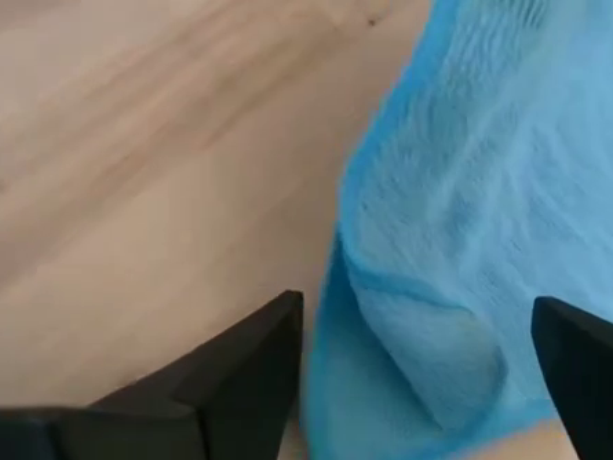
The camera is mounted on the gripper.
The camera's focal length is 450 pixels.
How far does the hand have to reach forward to get level with the towel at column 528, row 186? Use a full sentence. The remaining forward travel before the fingers are even with the towel is 0.071 m.
left or right of the gripper, the towel? Use a full sentence. With respect to the fingers, the towel is located on the right.
